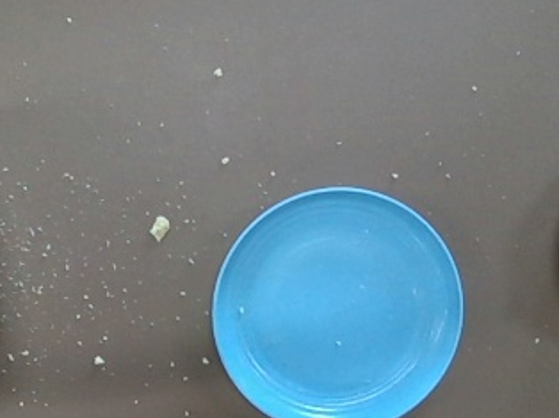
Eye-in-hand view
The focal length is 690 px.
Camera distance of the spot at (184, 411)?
56.2 cm.
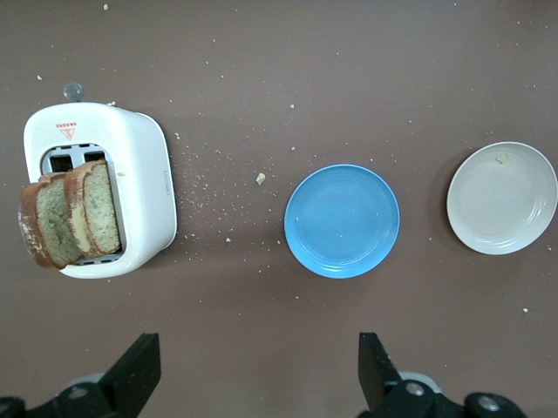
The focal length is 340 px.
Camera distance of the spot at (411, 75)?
56.5 cm.
